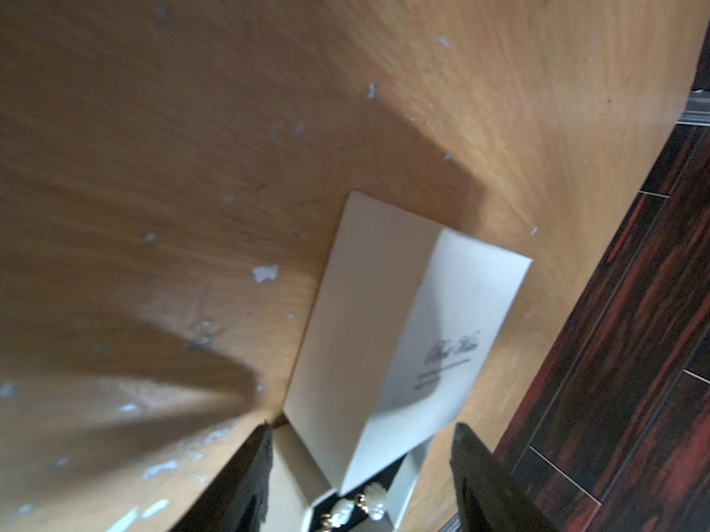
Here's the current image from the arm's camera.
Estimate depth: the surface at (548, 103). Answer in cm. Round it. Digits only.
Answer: 16
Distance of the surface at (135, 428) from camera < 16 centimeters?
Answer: yes
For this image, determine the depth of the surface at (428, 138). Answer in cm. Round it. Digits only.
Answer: 11
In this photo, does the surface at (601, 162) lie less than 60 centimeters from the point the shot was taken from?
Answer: yes
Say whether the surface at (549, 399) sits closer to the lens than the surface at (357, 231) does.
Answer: no
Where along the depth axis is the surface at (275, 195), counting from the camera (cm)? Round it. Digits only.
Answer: 8
